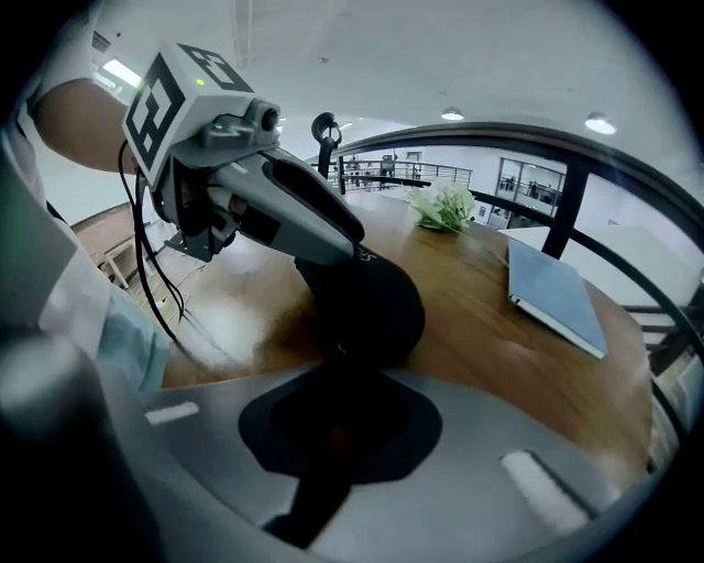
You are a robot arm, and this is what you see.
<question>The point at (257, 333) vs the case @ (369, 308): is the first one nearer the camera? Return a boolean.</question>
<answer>false</answer>
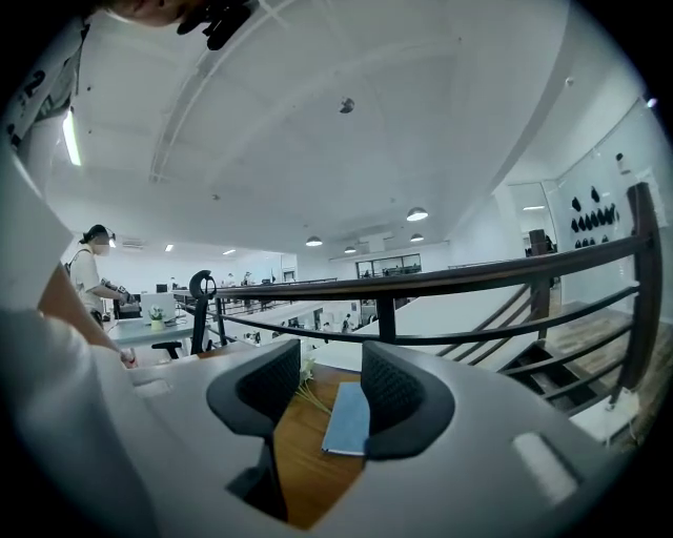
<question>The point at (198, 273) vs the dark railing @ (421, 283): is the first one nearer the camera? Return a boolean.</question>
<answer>false</answer>
